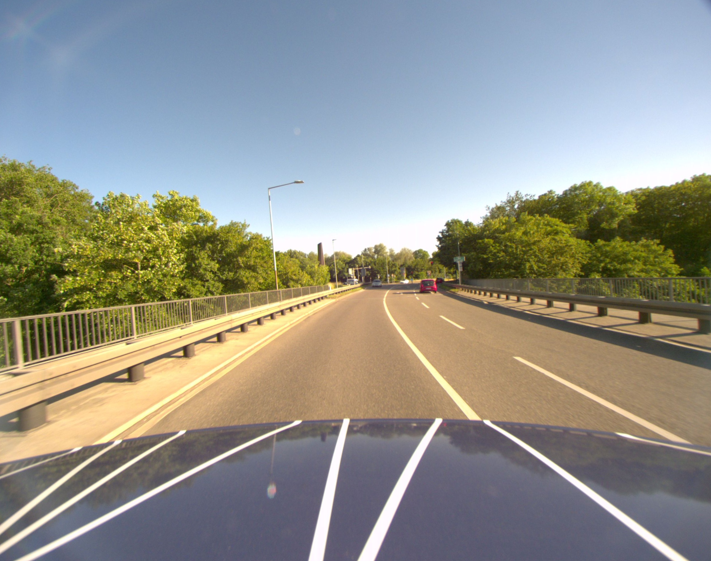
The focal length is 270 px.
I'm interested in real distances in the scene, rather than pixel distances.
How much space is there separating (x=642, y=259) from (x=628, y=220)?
445 inches

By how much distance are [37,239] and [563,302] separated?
3668 centimetres

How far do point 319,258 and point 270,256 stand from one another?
179ft

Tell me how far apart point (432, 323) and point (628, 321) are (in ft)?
17.6

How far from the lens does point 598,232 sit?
163ft

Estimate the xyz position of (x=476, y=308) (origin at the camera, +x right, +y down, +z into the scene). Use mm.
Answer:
(5797, 1351, 13443)

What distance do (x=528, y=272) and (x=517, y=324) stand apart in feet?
88.9

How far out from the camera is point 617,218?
4263 cm

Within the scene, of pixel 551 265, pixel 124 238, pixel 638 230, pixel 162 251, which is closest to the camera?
pixel 124 238

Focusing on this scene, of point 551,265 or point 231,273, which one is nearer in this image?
point 231,273

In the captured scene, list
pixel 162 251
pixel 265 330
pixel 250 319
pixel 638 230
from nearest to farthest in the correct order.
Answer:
pixel 250 319 < pixel 265 330 < pixel 162 251 < pixel 638 230

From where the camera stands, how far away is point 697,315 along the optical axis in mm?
6083

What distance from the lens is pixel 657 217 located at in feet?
156

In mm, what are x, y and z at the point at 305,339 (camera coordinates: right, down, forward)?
(-1507, 1721, 7918)

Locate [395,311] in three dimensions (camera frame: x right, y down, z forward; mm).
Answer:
(1815, 1472, 12934)

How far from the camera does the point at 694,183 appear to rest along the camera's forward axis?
45094 millimetres

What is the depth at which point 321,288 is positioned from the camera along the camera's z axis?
3079 centimetres

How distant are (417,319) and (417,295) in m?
14.2

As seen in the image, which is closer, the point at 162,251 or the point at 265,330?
the point at 265,330

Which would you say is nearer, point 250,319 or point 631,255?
point 250,319

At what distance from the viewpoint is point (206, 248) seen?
1695 centimetres

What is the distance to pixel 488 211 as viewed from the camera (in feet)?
187

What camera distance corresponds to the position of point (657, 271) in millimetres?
32822
